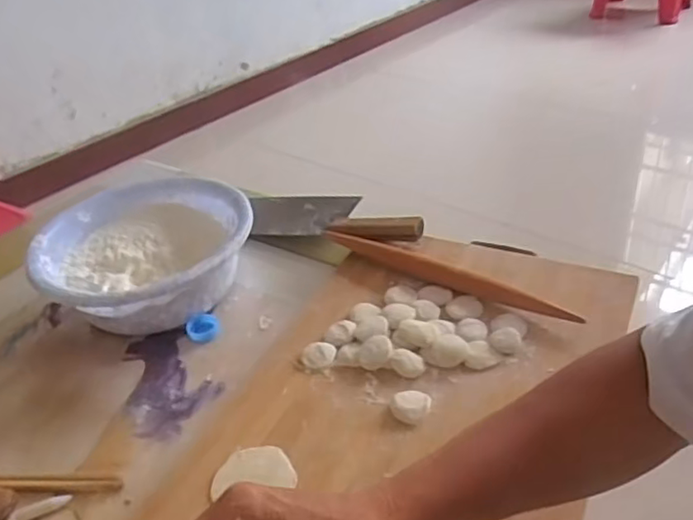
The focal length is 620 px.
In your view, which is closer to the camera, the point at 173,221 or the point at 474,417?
the point at 474,417

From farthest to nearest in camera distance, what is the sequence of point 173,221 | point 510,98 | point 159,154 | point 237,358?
point 159,154 → point 510,98 → point 173,221 → point 237,358

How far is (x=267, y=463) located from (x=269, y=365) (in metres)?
0.124

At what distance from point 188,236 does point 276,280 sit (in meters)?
0.117

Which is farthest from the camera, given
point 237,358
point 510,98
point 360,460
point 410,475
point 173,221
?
point 510,98

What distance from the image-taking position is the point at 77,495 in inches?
20.67

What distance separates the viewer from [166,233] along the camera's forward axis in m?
0.748

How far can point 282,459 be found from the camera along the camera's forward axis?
504 mm

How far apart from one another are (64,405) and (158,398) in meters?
0.094

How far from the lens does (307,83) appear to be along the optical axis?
211.0 centimetres

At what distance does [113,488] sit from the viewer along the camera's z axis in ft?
1.737

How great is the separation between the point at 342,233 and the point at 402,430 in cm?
28.5

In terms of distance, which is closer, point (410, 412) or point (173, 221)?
point (410, 412)

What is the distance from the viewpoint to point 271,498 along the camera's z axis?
305 mm

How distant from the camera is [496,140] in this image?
1.213m

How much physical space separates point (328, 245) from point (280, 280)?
73 millimetres

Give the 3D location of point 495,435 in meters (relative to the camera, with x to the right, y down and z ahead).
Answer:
(0.084, 0.099, 0.350)

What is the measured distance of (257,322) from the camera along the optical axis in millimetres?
688

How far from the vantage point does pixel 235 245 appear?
0.654 m

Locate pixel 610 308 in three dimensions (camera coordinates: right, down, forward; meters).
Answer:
(0.261, 0.048, 0.603)

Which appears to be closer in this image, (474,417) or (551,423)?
(551,423)

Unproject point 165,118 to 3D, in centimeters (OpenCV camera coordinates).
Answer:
(-58.8, -46.0, 205.7)

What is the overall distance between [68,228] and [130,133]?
138.0cm
